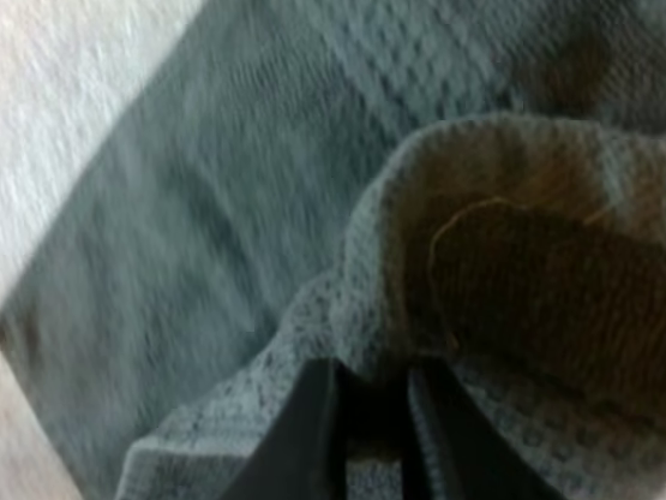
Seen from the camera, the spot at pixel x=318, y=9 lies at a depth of 14.6cm.
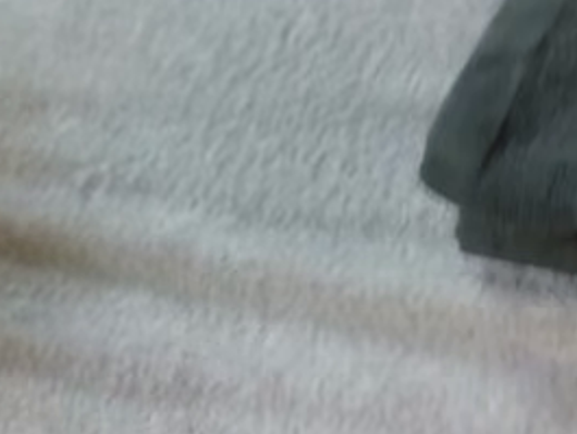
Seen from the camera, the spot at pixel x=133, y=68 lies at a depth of 52.4cm.
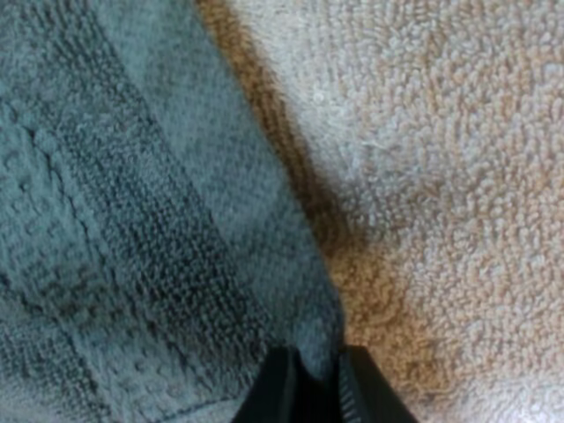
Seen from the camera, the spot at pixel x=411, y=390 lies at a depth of 13.6cm.
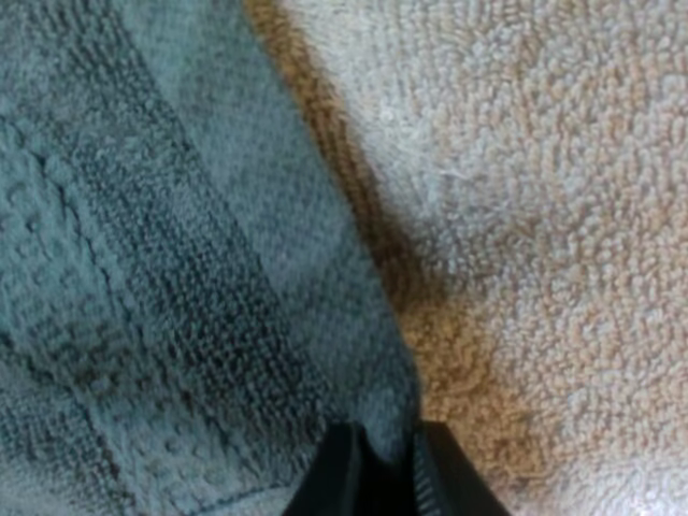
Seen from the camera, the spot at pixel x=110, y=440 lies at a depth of 13.2cm.
